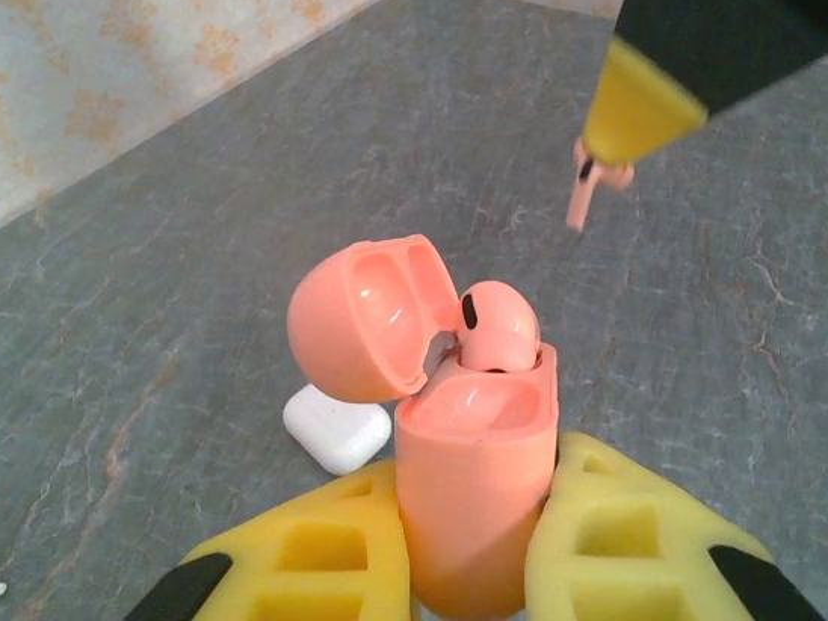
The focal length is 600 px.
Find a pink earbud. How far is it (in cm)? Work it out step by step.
Location: (497, 333)
Opposite edges: (458, 326), (538, 326)
Span in the image = 538 - 458 = 80 px
Actual span ≈ 1.4 cm
Depth = focal length * actual span / span in the image = 600 * 1.4 / 80 = 10.5 cm
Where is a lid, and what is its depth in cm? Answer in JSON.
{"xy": [370, 342], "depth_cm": 7.1}
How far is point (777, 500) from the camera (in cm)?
29.9
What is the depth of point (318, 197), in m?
0.495
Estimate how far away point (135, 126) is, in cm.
57.7
